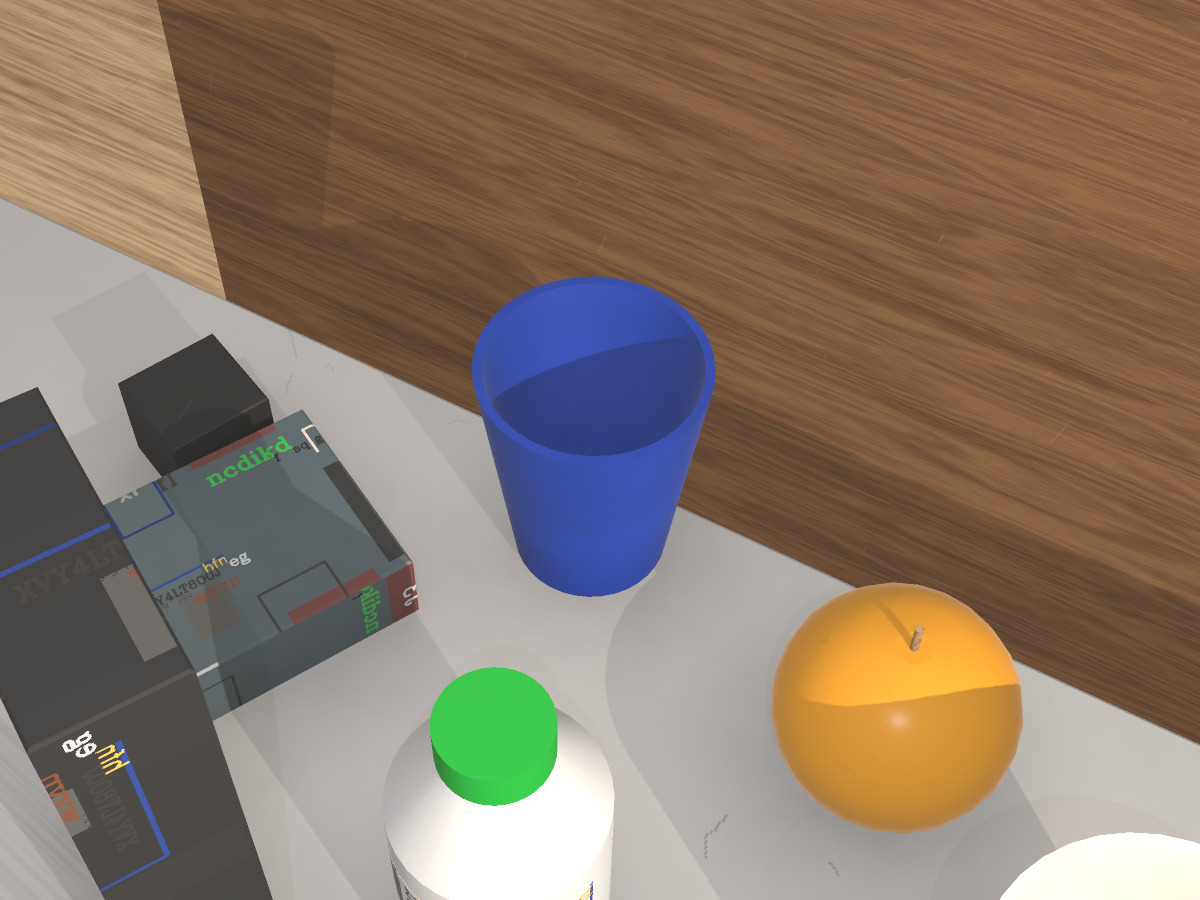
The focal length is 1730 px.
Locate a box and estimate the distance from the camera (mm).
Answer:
(265, 560), 553 mm

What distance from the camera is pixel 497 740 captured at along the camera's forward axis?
15.92 inches

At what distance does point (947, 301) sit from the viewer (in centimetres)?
81.3

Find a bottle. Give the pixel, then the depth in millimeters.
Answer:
[499,798], 406 millimeters

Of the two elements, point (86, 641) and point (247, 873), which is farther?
point (247, 873)

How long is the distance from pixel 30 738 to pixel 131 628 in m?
0.030

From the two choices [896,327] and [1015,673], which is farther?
[896,327]

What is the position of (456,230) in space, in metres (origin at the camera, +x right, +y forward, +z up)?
(-0.080, 0.966, 0.122)

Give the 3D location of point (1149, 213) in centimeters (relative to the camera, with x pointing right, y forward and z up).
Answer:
(22.8, 71.8, 9.8)

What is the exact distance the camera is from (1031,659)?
983mm

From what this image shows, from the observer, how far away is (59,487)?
378mm

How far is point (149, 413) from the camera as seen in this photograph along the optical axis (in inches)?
22.79

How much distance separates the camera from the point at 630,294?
1.794 feet

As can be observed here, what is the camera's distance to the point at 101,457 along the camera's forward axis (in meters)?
0.613

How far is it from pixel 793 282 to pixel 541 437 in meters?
0.305

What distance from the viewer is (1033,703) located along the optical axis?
0.560 m

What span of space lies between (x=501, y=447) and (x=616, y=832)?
123mm

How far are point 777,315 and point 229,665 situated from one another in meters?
0.425

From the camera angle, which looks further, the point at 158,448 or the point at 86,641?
the point at 158,448
